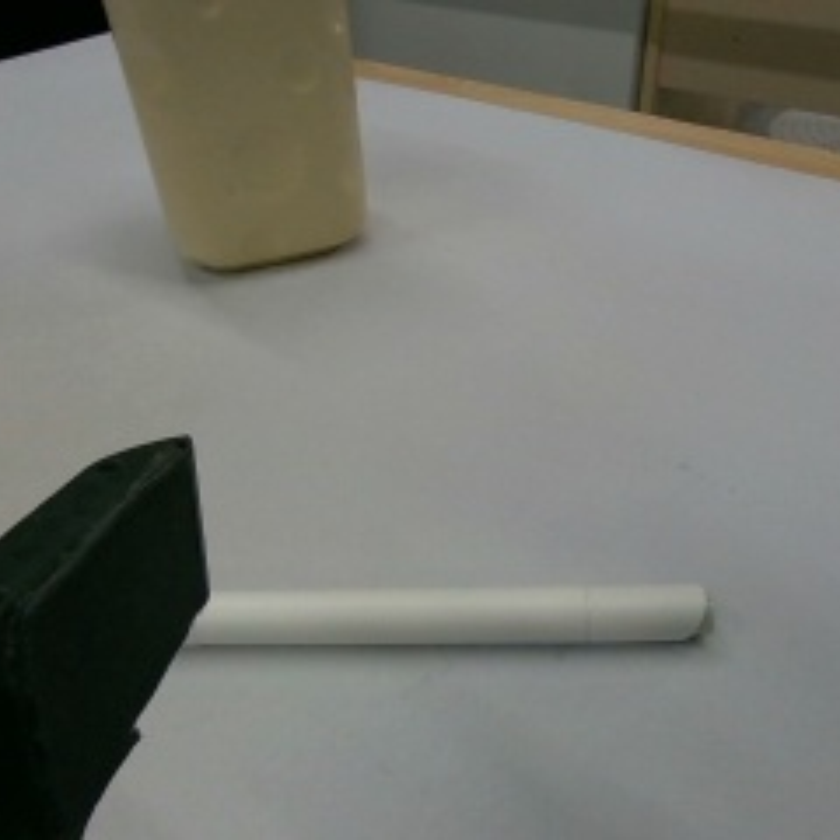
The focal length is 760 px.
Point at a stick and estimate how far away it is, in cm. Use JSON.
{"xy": [446, 614], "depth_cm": 17.6}
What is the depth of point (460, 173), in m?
0.393
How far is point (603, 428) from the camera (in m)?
0.235
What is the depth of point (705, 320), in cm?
28.1
